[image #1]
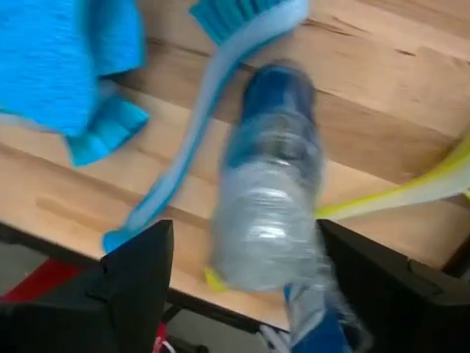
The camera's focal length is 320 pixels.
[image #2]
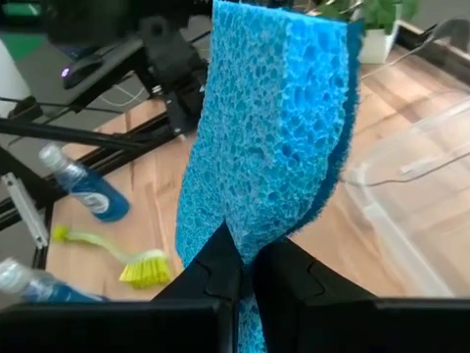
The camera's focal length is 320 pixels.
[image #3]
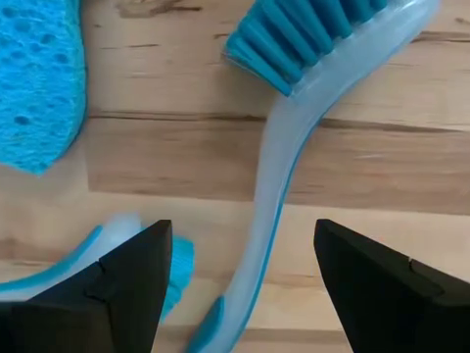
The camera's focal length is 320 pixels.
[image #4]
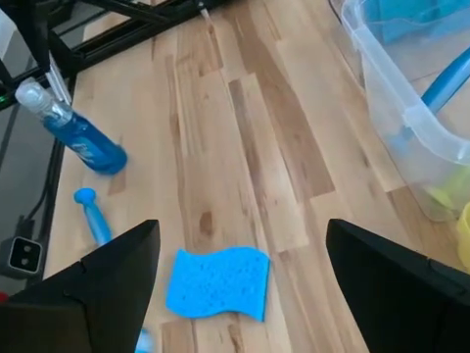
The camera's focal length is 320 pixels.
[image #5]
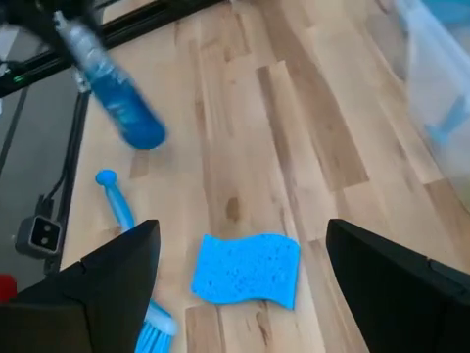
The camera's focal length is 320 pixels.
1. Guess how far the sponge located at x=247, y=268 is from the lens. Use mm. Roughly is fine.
approximately 320 millimeters
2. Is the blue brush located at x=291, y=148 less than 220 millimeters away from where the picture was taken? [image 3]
yes
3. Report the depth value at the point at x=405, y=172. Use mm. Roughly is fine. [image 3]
approximately 156 millimeters
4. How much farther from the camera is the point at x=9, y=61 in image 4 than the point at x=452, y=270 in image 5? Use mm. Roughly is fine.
2586 millimeters
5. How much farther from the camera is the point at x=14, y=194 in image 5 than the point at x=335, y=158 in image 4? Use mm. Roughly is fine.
1462 millimeters
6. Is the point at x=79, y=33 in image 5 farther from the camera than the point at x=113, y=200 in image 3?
yes
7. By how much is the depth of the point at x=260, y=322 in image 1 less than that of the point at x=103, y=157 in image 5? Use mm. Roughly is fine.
171 millimeters
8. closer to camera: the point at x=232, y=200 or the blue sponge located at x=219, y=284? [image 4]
the blue sponge located at x=219, y=284
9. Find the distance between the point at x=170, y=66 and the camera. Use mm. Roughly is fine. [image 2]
approximately 532 millimeters
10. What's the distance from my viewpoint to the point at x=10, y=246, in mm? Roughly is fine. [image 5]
approximately 1633 millimeters
